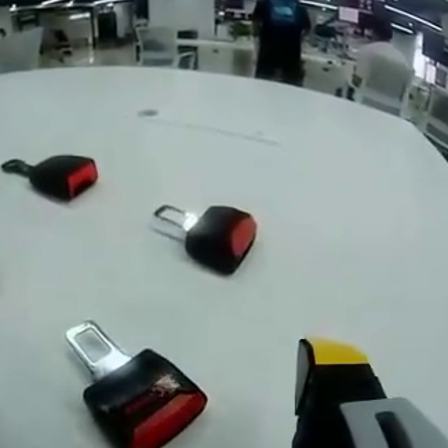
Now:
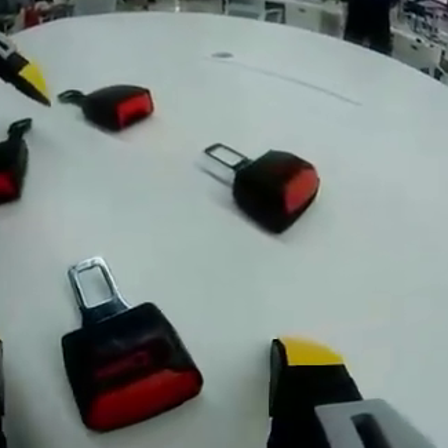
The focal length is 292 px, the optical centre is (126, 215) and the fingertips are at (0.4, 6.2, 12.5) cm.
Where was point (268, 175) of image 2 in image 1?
[214, 229]
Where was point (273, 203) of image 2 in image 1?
[222, 251]
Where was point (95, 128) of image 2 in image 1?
[46, 198]
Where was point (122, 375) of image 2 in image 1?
[146, 407]
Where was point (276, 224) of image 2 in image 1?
[226, 268]
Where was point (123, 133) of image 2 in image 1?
[73, 201]
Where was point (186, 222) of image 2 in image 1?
[151, 278]
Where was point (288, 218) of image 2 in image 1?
[236, 262]
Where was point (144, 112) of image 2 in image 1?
[90, 180]
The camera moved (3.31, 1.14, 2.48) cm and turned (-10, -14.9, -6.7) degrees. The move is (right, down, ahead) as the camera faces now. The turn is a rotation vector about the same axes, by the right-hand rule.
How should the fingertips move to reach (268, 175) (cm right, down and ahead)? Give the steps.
Match in image 1: (214, 229)
Lens distortion: too large to triangulate
Depth: about 16.5 cm
Right of the camera: about 8.8 cm
Down from the camera: about -2.4 cm
Offset = (right, down, depth) - fingertips = (8.8, -2.4, 16.5) - (0.4, 6.2, 12.5) = (8.4, -8.6, 4.0) cm
Would closing now pinch that exact spot? no
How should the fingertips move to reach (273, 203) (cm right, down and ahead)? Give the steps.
Match in image 1: (222, 251)
Lens distortion: too large to triangulate
Depth: about 15.9 cm
Right of the camera: about 8.8 cm
Down from the camera: about -0.7 cm
Offset = (right, down, depth) - fingertips = (8.8, -0.7, 15.9) - (0.4, 6.2, 12.5) = (8.4, -6.9, 3.4) cm
Would closing now pinch that exact spot? no
